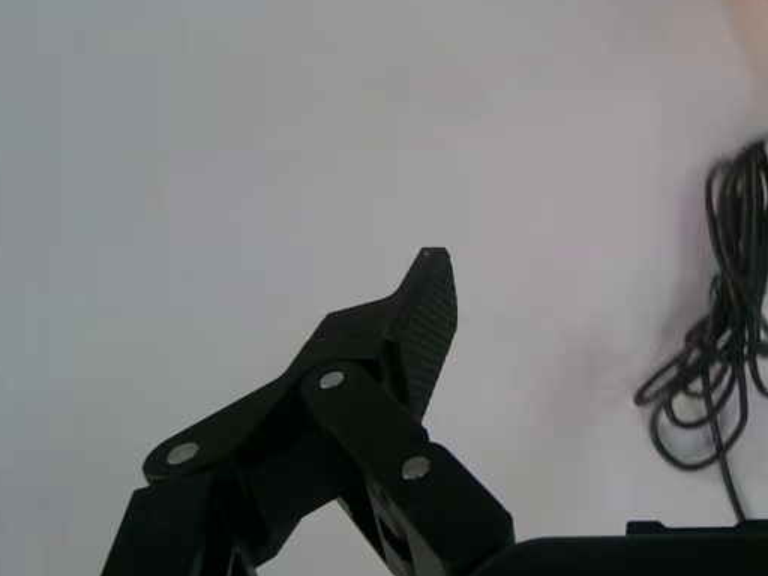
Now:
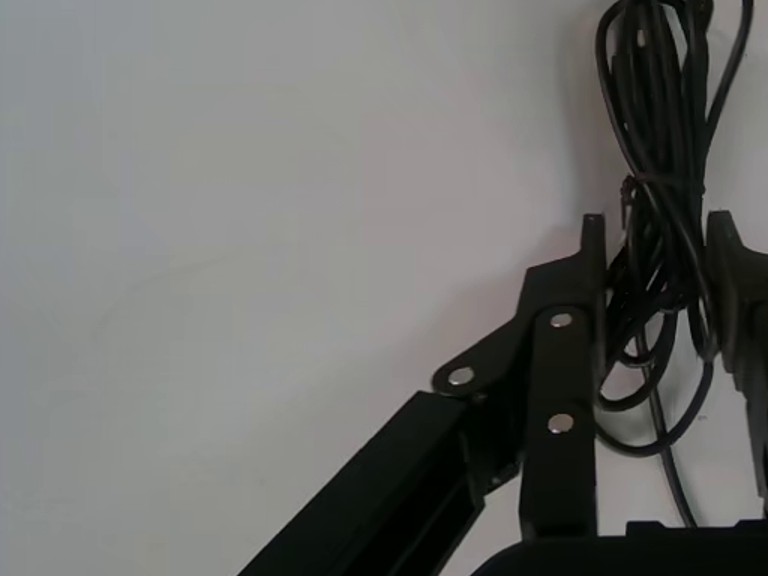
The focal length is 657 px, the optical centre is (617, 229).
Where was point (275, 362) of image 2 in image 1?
[457, 355]
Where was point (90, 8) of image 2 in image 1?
[378, 125]
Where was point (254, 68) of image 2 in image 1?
[464, 165]
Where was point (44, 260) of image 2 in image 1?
[336, 273]
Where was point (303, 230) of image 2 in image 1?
[482, 270]
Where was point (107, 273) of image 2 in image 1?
[368, 285]
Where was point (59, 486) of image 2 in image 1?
hidden
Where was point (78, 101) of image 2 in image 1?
[365, 179]
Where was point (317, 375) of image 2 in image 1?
[481, 368]
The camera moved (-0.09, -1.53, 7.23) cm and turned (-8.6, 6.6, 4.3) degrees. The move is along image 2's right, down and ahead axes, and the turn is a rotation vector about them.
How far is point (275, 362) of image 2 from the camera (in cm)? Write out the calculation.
Same point in image 1: (457, 355)
Lens distortion: small
Corrected for the turn = (457, 355) rotated by (8.6, -6.6, -4.3) degrees = (384, 272)
Disparity in x = 384 - 275 = 109 px
Pixels from centre = 384 - 617 = -233 px
Depth = (focal length * move right - pixels from centre * move ahead) / disparity = (657 * (-0.09) - (-233) * 7.23) / 109 = (-59.13 - (-1684.59)) / 109 = 1625.46 / 109 = 14.9 cm
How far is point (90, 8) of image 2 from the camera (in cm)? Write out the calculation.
Same point in image 1: (378, 125)
Lens distortion: small
Corrected for the turn = (378, 125) rotated by (8.6, -6.6, -4.3) degrees = (266, 35)
Disparity in x = 266 - 90 = 176 px
Pixels from centre = 266 - 617 = -351 px
Depth = (focal length * move right - pixels from centre * move ahead) / disparity = (657 * (-0.09) - (-351) * 7.23) / 176 = (-59.13 - (-2537.73)) / 176 = 2478.6 / 176 = 14.1 cm
